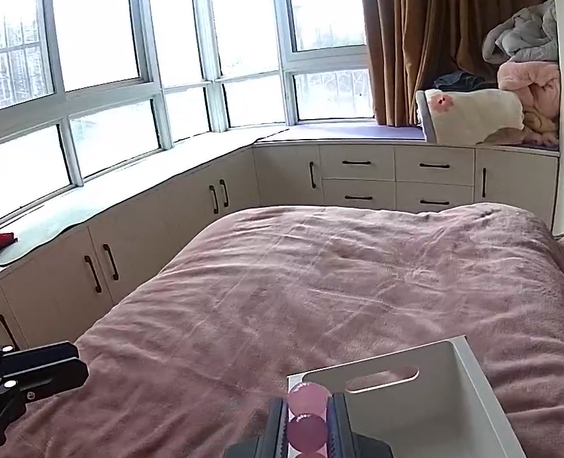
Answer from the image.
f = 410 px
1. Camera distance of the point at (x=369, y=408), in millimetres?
Roughly 399mm from the viewpoint.
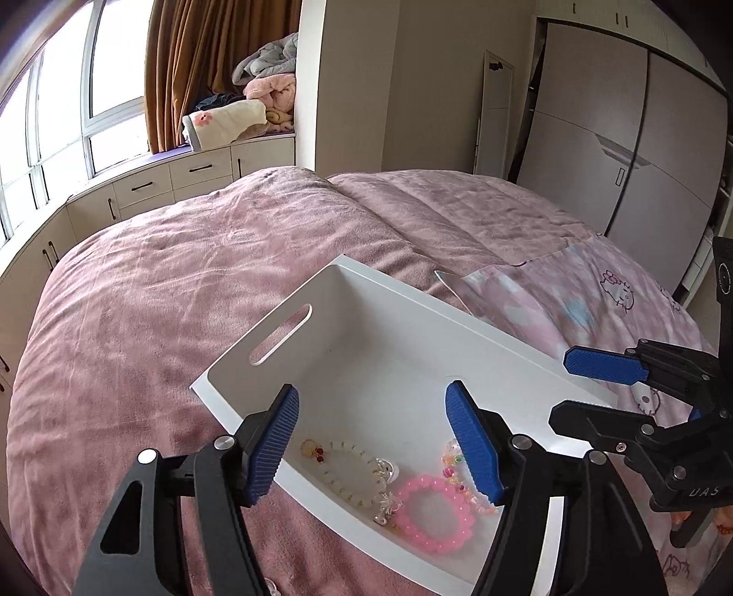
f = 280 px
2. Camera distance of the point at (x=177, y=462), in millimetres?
Roughly 66mm from the viewpoint.
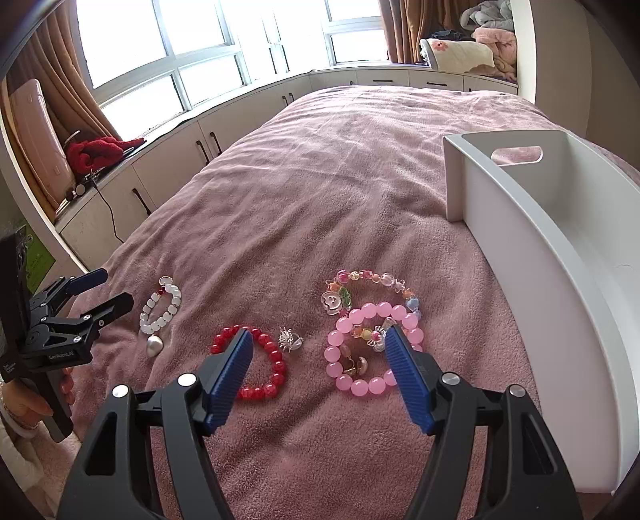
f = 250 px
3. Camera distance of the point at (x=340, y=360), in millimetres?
Roughly 170mm from the viewpoint.
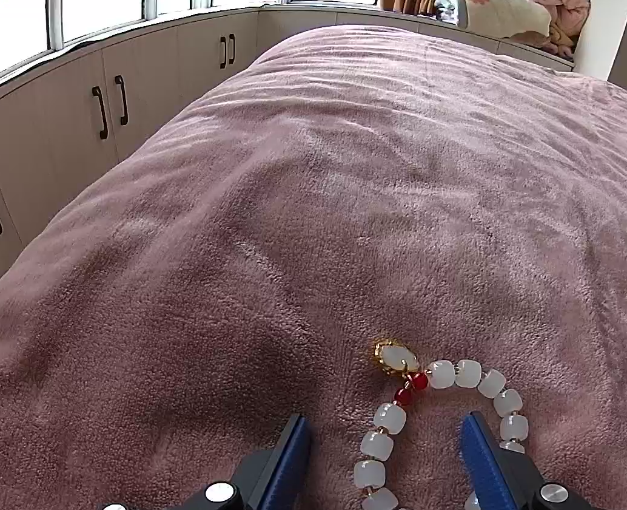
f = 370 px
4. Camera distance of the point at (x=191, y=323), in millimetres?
Roughly 130mm from the viewpoint.
